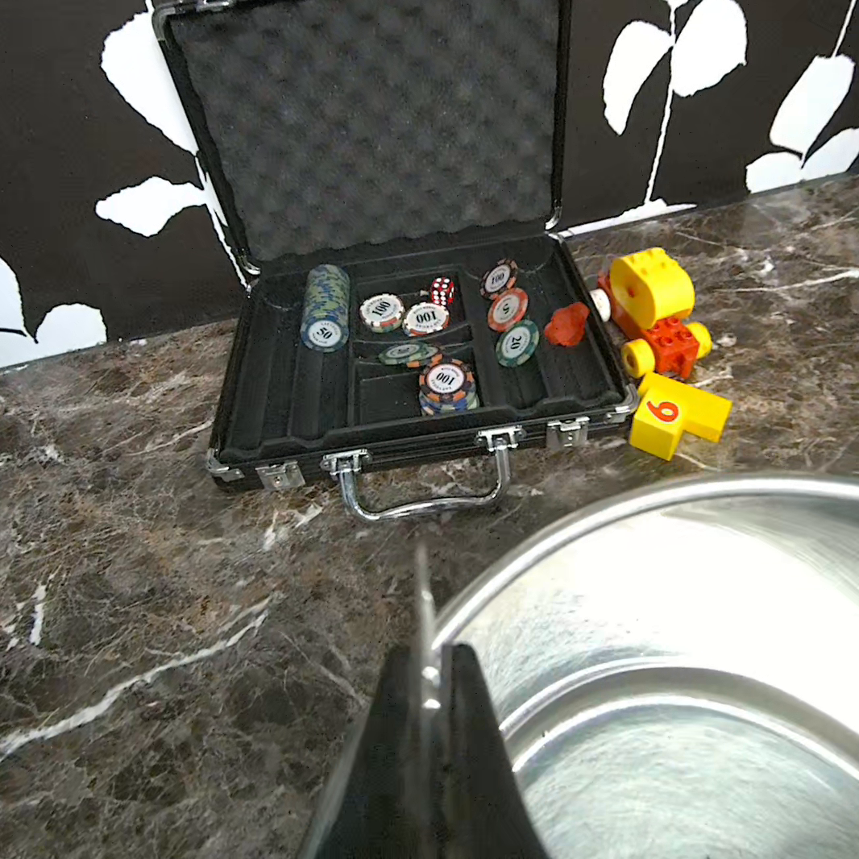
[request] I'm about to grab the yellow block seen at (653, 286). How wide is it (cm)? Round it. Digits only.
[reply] 5
